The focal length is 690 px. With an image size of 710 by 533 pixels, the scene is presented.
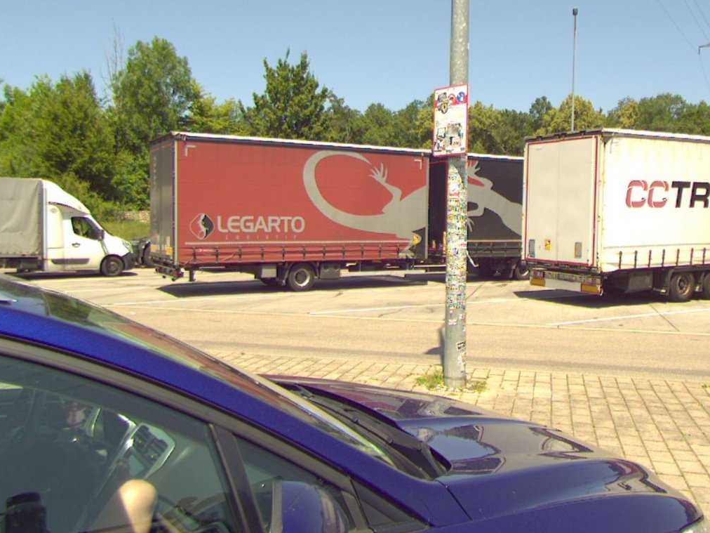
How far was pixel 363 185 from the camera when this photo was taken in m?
20.0

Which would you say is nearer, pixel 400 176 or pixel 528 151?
pixel 528 151

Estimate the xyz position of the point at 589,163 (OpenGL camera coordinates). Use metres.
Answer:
(5.28, 2.22, -15.42)

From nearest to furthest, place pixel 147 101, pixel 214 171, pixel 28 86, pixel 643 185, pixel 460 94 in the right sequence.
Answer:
1. pixel 460 94
2. pixel 643 185
3. pixel 214 171
4. pixel 147 101
5. pixel 28 86

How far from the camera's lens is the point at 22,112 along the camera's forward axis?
1628 inches

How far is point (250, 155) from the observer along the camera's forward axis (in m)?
18.2

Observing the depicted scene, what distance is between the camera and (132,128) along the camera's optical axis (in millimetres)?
41133

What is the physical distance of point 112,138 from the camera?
148 feet

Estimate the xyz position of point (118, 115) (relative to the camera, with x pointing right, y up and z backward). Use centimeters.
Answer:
(-1412, 869, -4143)

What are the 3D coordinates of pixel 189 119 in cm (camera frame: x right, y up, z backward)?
(-1018, 868, -4234)

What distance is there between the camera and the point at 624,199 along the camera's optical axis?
16.2m

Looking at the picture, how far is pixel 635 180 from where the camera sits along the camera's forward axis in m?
16.3

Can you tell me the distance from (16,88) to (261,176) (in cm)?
3362

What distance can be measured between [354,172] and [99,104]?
100 ft

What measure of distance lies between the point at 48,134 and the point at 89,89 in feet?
33.4

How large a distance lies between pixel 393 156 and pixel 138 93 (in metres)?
24.9

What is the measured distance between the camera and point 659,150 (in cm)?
1664

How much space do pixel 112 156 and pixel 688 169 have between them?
1223 inches

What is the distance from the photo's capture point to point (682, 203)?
56.3ft

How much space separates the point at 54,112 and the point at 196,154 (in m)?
23.8

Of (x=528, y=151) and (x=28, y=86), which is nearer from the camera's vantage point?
(x=528, y=151)

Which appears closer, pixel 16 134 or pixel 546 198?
pixel 546 198

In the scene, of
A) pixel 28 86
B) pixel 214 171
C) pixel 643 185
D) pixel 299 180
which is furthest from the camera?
pixel 28 86
